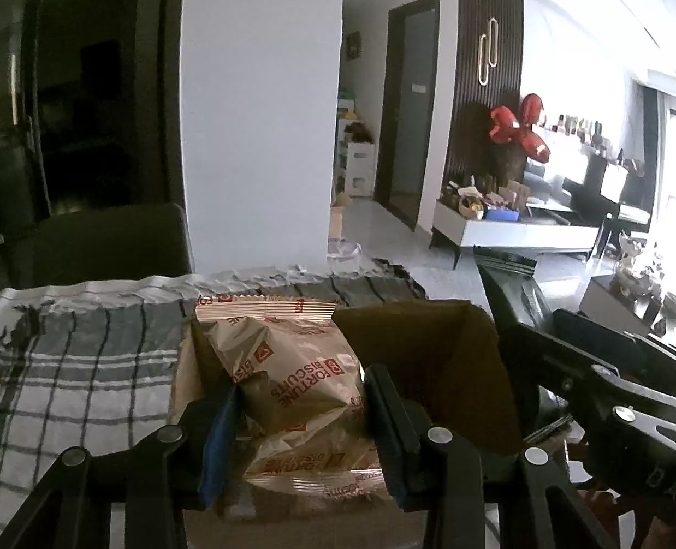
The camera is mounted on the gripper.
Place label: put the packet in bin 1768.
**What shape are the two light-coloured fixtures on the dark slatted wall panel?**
Long, narrow rounded loops

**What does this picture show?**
A black gripper is holding a wrapped packet at an open cardboard box in a home.

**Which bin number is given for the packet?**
The packet should go in bin 1768.

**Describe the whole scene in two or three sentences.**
A black gripper holds a shiny tan packet with red lettering over an open cardboard box on a table with a checked cloth. Another black robotic part and a dark packet are on the right. Behind the table is a bright home interior with a doorway, a long low cabinet and some red balloons.

**Please report the distance between the lens and the tan biscuit packet at (302, 380). In meters, please. Round it.**
0.1

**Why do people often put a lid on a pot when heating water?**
A lid keeps heat in, so the water boils sooner.

